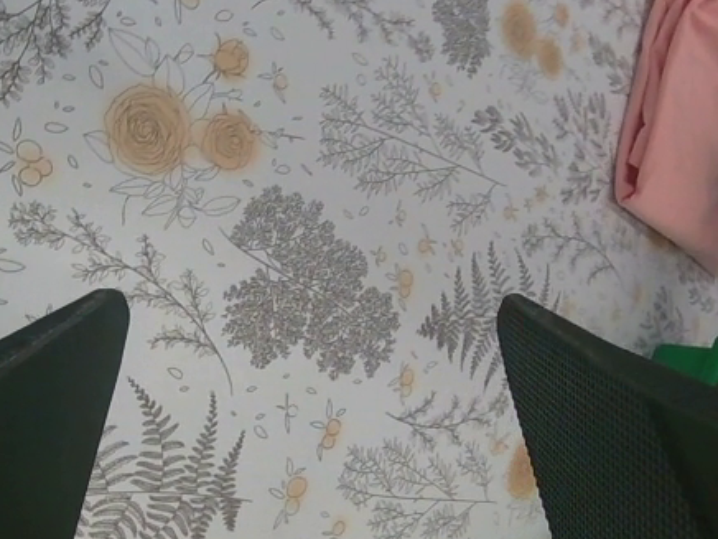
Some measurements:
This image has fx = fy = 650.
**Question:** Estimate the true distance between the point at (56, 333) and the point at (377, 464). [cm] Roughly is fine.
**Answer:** 30

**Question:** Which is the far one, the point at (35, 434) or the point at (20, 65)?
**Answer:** point at (20, 65)

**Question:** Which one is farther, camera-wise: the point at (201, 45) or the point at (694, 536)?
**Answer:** point at (201, 45)

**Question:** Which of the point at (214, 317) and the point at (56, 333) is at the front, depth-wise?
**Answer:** point at (56, 333)

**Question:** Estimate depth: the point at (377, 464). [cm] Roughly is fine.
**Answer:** 39

